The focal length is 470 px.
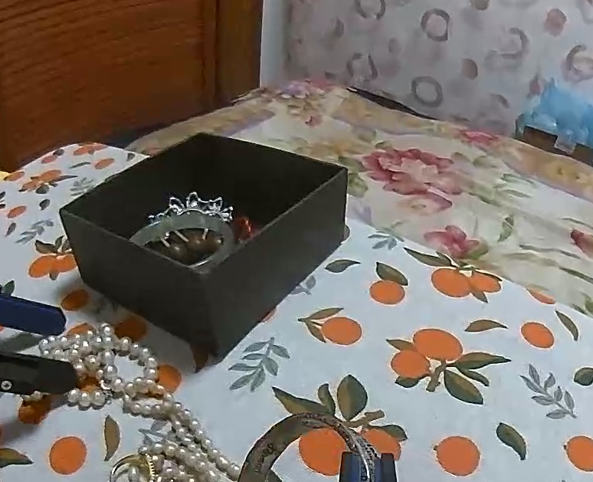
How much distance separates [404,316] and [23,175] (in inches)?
16.94

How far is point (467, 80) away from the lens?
1.909 meters

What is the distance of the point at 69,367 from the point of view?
21.0cm

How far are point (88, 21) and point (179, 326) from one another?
3.387 feet

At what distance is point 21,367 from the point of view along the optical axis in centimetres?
19.1

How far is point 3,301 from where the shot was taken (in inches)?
8.96

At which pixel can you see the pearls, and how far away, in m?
[125,372], 0.231 m

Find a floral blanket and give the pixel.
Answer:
(522, 196)

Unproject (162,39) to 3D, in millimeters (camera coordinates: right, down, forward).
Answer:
(-378, -568, 1188)

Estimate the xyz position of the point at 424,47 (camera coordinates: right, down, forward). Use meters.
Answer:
(0.523, -0.891, 1.940)

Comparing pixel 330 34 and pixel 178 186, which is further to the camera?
pixel 330 34

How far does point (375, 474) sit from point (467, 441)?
0.116 meters

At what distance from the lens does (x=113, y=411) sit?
0.691 feet

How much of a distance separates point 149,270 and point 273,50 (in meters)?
2.359

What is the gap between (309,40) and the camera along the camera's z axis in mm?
2224

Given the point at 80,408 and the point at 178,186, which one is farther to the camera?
the point at 178,186

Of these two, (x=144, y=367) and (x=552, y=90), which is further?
(x=552, y=90)

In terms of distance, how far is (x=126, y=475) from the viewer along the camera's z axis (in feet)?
0.596

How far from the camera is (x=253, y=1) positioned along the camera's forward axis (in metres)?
2.121

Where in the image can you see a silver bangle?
(262, 454)
